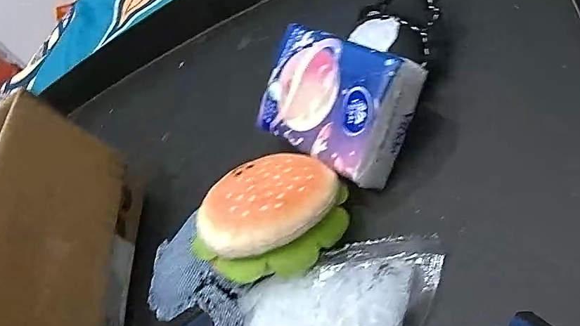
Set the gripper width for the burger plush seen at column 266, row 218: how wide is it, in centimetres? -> Best guess: 5.9 centimetres.
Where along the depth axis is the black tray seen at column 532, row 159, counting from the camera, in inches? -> 7.6 inches or so.
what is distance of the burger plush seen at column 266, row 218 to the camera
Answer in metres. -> The depth is 0.189 metres.
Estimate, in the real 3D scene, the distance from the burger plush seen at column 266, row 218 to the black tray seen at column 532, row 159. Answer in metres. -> It comes to 0.103 metres.
